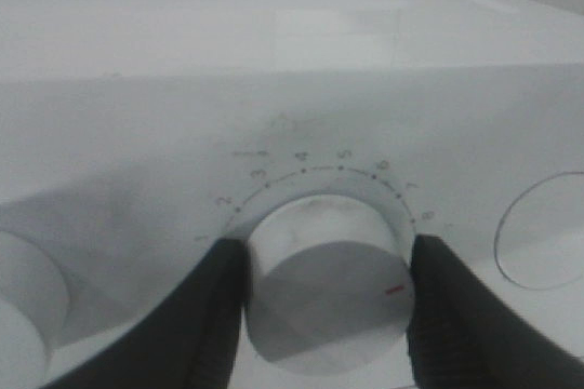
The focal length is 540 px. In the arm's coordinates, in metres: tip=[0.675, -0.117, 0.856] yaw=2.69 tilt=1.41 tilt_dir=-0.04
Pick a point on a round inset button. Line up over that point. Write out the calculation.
Round inset button: pixel (559, 232)
Where the gripper would land: (322, 281)
Gap right in the image ≈ -0.009 m, after correcting for the viewing angle (in raw pixels, the point is right of the landing spot)
Gap up in the image ≈ -0.010 m, after correcting for the viewing angle (in raw pixels, the point is above the landing spot)
Image right, in the arm's axes = (cos(yaw), sin(yaw)) = (cos(2.69), sin(2.69)) = (-0.900, 0.436)
Image up, in the arm's axes = (-sin(yaw), cos(yaw)) = (-0.436, -0.900)
Move = gap right · image right + gap up · image up = -0.009 · (-0.900, 0.436) + (-0.010) · (-0.436, -0.900) = (0.012, 0.005) m
New position = tip + move = (0.675, -0.117) + (0.012, 0.005) = (0.687, -0.112) m
Distance to move = √(0.012² + 0.005²) = 0.013 m
Lined up to begin with (within 0.02 m)? 0.013 < 0.02, so yes
